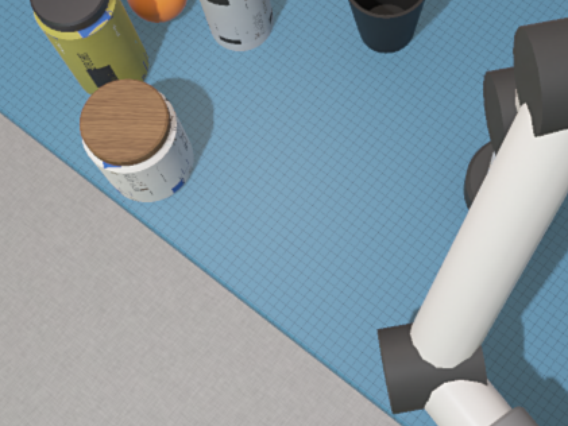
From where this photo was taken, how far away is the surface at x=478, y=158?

About 904 millimeters.

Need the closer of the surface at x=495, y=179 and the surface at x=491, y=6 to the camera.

The surface at x=495, y=179.

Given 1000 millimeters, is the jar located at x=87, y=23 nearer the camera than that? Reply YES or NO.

YES.

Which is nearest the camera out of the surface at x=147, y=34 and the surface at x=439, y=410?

The surface at x=439, y=410.

